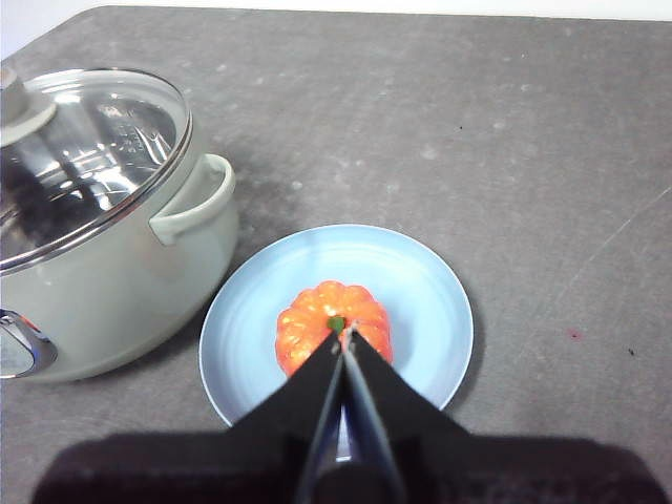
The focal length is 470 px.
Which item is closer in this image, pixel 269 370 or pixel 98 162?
pixel 269 370

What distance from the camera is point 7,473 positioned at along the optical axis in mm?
324

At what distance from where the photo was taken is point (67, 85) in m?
0.404

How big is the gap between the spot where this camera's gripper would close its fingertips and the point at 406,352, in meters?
0.225

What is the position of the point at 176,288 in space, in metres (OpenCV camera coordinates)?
(-0.119, 0.027, 0.336)

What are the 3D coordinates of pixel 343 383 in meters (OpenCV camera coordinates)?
(0.000, 0.032, 0.113)

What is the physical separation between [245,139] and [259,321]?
0.874 ft

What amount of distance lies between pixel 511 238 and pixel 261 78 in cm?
42.0

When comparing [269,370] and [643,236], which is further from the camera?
[643,236]

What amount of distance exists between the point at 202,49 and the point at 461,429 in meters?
0.778

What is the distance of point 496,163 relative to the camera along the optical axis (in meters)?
0.475

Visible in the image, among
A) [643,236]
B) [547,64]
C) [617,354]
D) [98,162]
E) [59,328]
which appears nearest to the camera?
[59,328]

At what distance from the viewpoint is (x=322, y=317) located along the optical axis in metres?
0.312

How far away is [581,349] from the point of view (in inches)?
13.17

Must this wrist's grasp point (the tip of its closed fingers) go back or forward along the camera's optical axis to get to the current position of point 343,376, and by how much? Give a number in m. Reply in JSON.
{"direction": "back", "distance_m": 0.022}

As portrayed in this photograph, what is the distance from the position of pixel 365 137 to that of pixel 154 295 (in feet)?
0.996

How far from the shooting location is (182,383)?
0.356m

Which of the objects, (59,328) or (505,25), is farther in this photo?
(505,25)

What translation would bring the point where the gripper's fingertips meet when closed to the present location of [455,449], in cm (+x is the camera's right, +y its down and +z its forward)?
(1.3, -0.3, -7.8)

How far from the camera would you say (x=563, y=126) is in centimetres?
49.9

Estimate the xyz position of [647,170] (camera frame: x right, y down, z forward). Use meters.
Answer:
(0.281, -0.074, 0.441)

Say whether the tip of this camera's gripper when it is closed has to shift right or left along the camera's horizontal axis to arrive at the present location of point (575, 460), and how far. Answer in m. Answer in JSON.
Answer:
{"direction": "right", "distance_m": 0.027}

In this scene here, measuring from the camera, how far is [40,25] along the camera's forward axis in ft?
3.285

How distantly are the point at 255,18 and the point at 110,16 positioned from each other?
30.6 centimetres

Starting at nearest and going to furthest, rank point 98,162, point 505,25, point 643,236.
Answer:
point 643,236 < point 98,162 < point 505,25

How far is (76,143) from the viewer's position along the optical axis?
0.423 meters

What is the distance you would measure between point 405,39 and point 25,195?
1.698 feet
